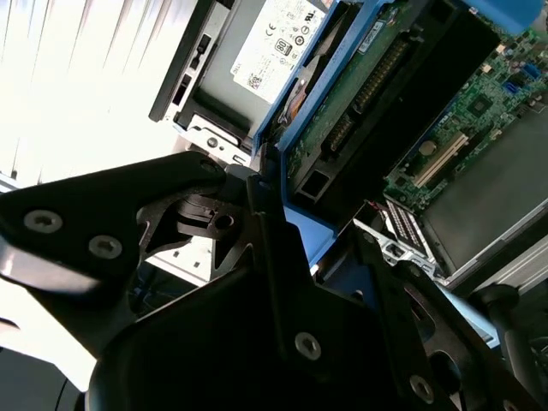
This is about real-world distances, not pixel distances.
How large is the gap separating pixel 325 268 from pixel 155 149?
0.416 meters

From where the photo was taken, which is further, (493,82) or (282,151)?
(493,82)

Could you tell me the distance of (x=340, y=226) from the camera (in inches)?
5.21

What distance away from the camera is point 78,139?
48.6cm

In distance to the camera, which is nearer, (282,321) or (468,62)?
(282,321)

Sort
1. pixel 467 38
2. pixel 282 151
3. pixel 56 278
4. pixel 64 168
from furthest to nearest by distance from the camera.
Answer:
pixel 64 168 > pixel 282 151 > pixel 467 38 > pixel 56 278

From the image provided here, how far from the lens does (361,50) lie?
0.123 m

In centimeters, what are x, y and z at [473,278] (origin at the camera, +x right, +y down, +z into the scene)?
(20.5, 7.6, 34.3)

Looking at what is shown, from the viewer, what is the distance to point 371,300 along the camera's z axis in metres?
0.094

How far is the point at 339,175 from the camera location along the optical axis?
122 millimetres

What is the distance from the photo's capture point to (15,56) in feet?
1.419

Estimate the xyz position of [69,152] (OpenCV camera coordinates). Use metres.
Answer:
(-0.302, -0.076, 0.499)

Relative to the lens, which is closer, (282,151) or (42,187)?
(42,187)

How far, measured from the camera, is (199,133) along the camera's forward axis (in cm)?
28.4

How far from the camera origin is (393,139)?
11.4 cm

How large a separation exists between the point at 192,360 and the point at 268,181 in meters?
0.072

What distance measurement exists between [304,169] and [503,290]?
1.964ft

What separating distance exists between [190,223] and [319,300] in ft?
0.160

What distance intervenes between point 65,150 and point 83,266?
520mm

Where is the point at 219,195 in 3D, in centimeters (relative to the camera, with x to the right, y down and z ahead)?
(-1.7, -0.3, 11.0)

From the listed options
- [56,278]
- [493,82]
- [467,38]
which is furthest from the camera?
[493,82]

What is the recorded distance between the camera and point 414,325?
88 millimetres

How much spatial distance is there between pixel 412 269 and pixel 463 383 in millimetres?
40
